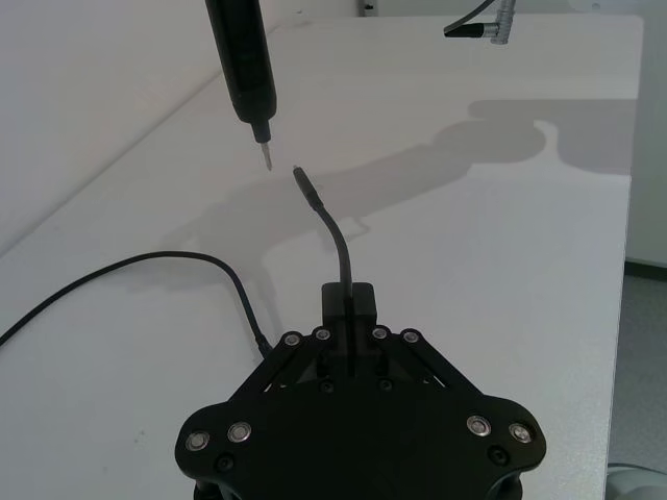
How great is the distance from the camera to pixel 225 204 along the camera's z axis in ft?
1.28

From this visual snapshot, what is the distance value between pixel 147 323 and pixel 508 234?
0.930 ft

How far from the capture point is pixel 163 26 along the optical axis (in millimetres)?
516

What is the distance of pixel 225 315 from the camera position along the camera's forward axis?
30.5cm

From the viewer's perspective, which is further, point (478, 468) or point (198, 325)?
point (198, 325)

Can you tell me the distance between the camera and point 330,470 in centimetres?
9.2

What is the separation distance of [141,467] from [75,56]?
16.16 inches

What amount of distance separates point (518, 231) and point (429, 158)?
12.1 cm

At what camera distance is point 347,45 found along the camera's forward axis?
649mm

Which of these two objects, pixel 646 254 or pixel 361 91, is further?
pixel 646 254

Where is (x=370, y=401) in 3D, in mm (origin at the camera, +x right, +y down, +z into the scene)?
(10, 40, 109)

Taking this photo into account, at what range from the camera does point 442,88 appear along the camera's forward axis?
496 mm

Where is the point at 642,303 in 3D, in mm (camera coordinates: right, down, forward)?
(814, 136, 1066)

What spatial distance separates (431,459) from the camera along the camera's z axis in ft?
0.31

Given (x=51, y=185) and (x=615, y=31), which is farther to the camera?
(x=615, y=31)

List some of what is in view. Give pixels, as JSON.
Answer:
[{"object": "free plug", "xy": [300, 175]}]

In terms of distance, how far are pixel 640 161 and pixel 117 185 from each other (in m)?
1.01

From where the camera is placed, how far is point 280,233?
0.35 metres
